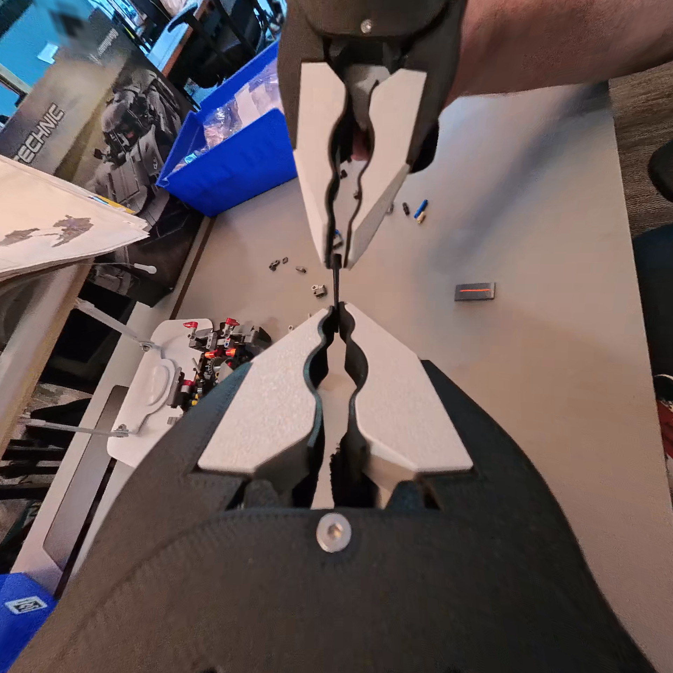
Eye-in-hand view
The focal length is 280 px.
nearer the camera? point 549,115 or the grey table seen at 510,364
The grey table seen at 510,364.
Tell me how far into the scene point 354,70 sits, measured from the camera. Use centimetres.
15.6 cm.
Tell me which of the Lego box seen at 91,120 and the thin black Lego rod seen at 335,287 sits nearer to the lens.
The thin black Lego rod.
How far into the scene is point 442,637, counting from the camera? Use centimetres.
3.9 cm.
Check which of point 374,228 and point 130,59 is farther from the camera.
Point 130,59.
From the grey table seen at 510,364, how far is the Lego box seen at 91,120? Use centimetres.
67.3 cm.
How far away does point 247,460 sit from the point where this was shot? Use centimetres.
6.5 cm.
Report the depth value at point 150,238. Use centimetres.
50.7 cm.
